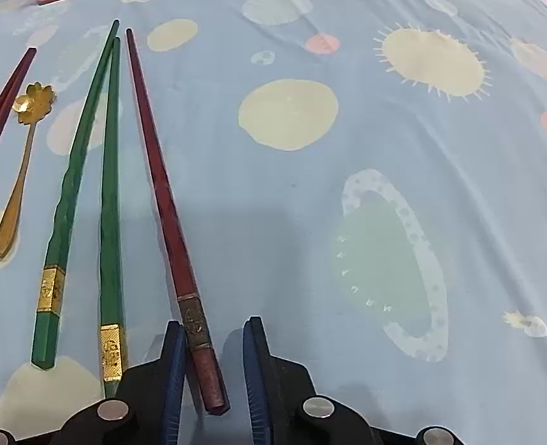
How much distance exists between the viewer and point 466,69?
0.190m

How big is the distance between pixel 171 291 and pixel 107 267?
1.08 inches

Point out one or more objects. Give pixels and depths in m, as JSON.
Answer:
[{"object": "single dark red chopstick", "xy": [167, 223], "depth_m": 0.146}, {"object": "cloth", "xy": [435, 164], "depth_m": 0.156}]

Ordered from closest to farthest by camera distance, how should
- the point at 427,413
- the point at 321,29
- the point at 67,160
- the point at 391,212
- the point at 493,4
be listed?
1. the point at 427,413
2. the point at 391,212
3. the point at 67,160
4. the point at 321,29
5. the point at 493,4

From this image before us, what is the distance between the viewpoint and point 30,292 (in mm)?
134

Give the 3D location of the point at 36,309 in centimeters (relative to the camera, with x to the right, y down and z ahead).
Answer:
(-8.7, 3.3, 12.6)

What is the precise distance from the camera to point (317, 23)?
21.8cm

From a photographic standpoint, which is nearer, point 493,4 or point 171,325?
point 171,325

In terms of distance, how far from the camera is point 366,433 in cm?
6.9

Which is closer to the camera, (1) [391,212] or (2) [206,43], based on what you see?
(1) [391,212]

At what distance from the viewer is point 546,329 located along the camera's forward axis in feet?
0.380

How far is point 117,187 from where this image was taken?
0.159 meters

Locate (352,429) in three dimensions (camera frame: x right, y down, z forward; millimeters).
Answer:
(17, 41, 70)

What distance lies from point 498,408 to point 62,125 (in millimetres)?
236

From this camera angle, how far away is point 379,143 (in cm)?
16.3

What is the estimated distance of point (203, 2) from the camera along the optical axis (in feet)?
0.809

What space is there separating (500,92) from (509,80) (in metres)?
0.017

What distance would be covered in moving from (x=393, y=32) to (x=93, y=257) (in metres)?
0.202
